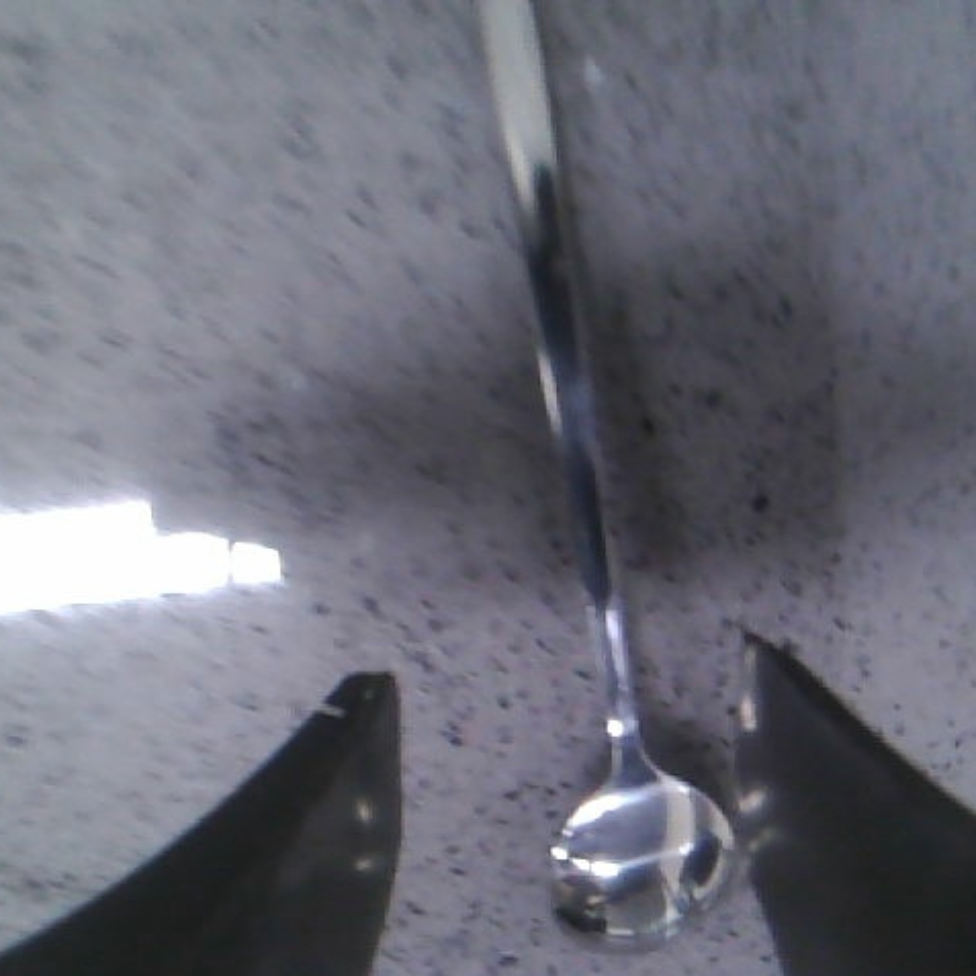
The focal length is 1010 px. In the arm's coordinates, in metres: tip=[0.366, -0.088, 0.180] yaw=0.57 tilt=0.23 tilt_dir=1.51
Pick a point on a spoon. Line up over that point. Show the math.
Spoon: pixel (641, 858)
Spot straight below the gripper: (525, 579)
Offset right in the image ≈ 0.021 m
Offset up in the image ≈ -0.058 m
Image right, in the arm's axes = (cos(yaw), sin(yaw)) = (cos(0.57), sin(0.57)) = (0.842, 0.540)
Image up, in the arm's axes = (-sin(yaw), cos(yaw)) = (-0.540, 0.842)
Move = offset right * image right + offset up * image up = 0.021 * (0.842, 0.540) + (-0.058) * (-0.540, 0.842) = (0.049, -0.037) m
Target = tip + move = (0.366, -0.088) + (0.049, -0.037) = (0.415, -0.125) m
Distance to move = sqrt(0.049^2 + (-0.037)^2) = 0.061 m
Lined up before the move (within 0.02 m)? 0.061 >= 0.02, so no
